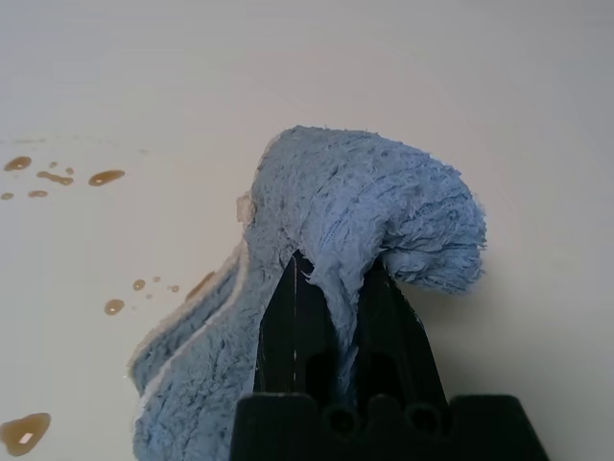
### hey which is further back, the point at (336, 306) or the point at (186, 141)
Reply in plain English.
The point at (186, 141) is farther.

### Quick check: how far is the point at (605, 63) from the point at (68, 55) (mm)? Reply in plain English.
approx 392 millimeters

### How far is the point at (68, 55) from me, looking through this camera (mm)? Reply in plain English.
That's 295 millimeters.

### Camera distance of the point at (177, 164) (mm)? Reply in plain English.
224 millimeters, roughly.

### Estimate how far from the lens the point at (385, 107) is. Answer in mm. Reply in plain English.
Roughly 240 millimeters.

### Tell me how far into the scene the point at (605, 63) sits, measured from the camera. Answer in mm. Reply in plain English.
Roughly 250 millimeters.

